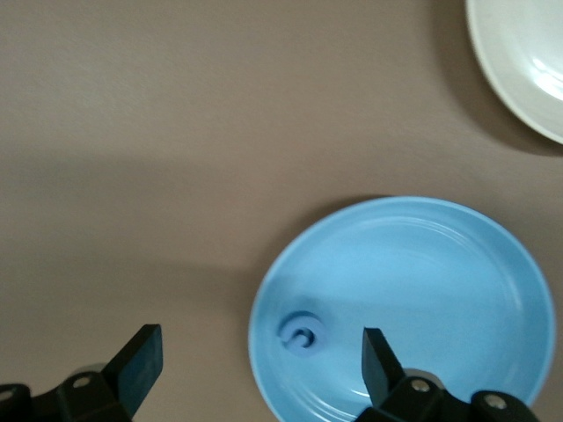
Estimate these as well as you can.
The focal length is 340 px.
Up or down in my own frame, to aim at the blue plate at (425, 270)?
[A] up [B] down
[A] up

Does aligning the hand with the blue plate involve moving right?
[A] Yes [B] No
[A] Yes

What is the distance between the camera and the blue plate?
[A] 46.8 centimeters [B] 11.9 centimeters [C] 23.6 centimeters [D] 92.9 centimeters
[C] 23.6 centimeters

